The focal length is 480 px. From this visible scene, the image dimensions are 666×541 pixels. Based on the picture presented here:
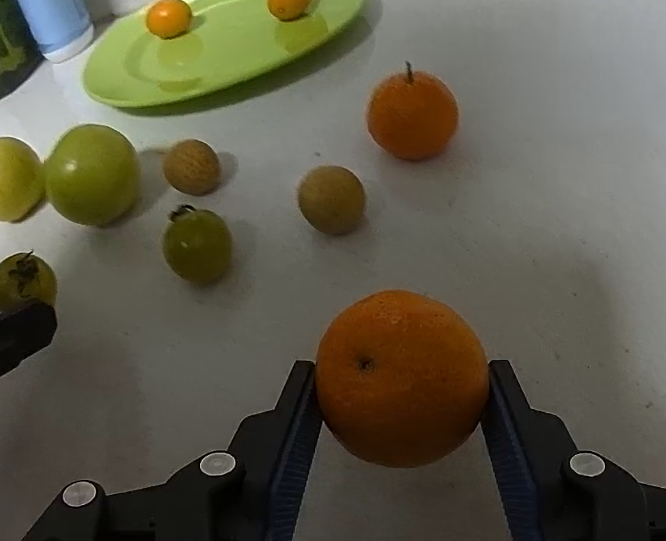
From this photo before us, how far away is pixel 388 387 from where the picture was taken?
0.322 ft

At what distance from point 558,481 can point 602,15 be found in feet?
1.154

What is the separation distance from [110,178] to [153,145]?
0.216ft

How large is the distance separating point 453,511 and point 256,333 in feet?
0.310

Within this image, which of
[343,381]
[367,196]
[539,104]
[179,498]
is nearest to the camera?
[179,498]

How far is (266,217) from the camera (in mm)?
213

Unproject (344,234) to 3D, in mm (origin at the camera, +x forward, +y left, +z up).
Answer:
(199, -5, 15)

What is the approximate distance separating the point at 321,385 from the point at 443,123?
0.135 m

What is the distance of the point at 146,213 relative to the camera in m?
0.230

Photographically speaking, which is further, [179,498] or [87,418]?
[87,418]

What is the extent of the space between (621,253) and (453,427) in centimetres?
12.1

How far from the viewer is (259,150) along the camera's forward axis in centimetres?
24.2

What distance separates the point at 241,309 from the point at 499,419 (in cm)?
11.8

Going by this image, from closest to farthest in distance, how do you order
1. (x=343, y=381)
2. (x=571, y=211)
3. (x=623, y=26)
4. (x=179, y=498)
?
1. (x=179, y=498)
2. (x=343, y=381)
3. (x=571, y=211)
4. (x=623, y=26)

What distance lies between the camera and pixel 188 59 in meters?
0.313

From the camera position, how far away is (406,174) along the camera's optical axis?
8.40 inches

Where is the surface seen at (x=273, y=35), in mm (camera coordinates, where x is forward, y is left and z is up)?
(310, 46, 163)

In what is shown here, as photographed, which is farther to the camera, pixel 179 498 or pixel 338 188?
pixel 338 188

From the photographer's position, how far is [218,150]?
0.815 ft

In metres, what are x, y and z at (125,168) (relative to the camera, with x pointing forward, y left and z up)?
(0.211, 0.100, 0.046)

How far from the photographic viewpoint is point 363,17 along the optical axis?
0.316 metres

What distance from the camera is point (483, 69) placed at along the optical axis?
25.5 centimetres

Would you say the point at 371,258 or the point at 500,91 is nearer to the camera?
the point at 371,258
